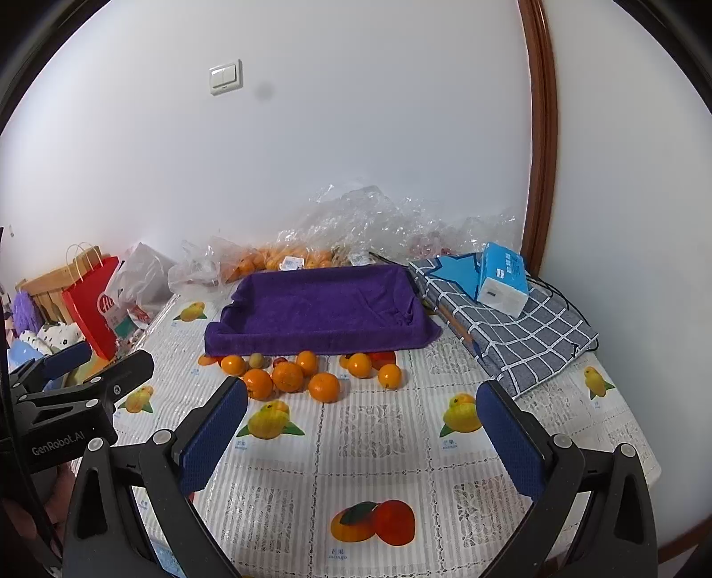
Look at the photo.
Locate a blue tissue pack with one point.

column 503, row 278

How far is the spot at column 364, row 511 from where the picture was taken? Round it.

8 inches

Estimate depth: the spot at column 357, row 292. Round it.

21 inches

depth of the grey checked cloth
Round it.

16 inches

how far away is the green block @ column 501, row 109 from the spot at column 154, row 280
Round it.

Not in the image

